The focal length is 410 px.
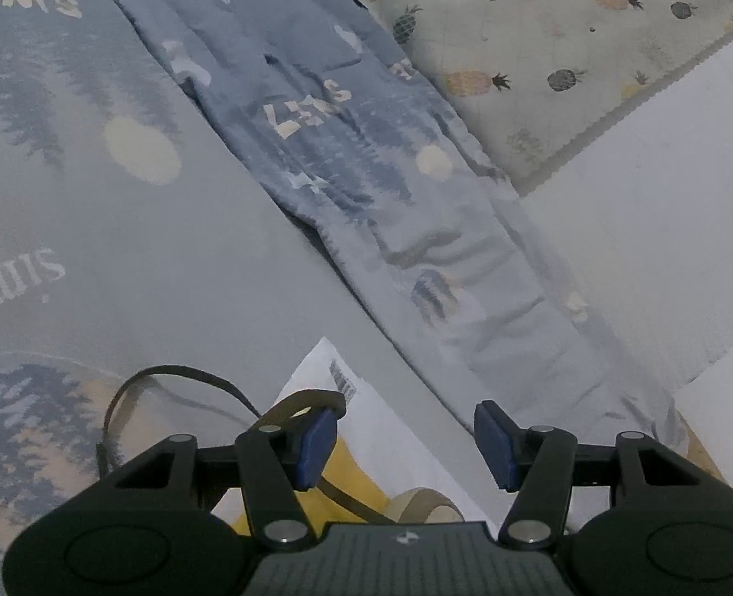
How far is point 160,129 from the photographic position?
32.7cm

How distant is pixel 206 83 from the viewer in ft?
1.460

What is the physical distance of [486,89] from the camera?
3.424ft

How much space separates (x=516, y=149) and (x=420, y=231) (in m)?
0.646

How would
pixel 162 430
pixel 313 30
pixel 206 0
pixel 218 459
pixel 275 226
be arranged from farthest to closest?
pixel 313 30
pixel 206 0
pixel 275 226
pixel 162 430
pixel 218 459

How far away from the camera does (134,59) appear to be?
13.54 inches

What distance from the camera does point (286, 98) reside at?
1.985ft

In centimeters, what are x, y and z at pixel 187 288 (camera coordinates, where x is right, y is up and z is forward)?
(-12.0, 0.7, 25.9)

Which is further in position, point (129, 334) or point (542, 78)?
point (542, 78)

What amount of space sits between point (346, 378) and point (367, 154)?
1.573 feet

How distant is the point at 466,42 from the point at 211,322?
1126mm

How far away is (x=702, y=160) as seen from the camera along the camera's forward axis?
98.9cm

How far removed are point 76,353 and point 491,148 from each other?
1.153 metres

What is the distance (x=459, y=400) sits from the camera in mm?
551

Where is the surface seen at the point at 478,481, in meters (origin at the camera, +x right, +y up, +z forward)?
(0.134, -0.225, 0.457)

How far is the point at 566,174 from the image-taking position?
110.0 cm

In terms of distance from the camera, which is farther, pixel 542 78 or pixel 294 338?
pixel 542 78

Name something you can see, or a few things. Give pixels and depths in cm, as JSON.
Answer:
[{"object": "shoe", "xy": [353, 475], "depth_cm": 26.4}, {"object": "pineapple-print cloth", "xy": [577, 33], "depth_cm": 93.4}, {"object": "flat olive shoelace", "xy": [180, 372], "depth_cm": 21.3}]
